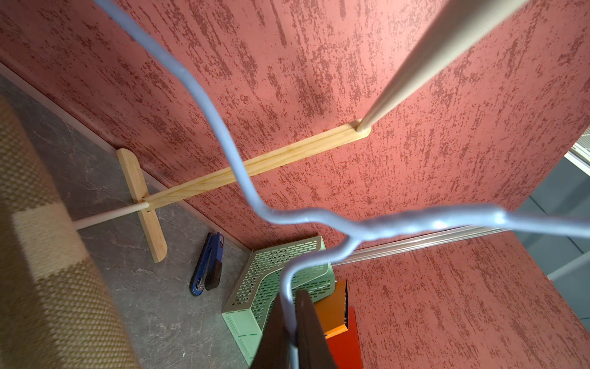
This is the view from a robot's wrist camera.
Operator: I need the width of the blue stapler at (207,265). Answer in metres.
Robot: about 0.068 m
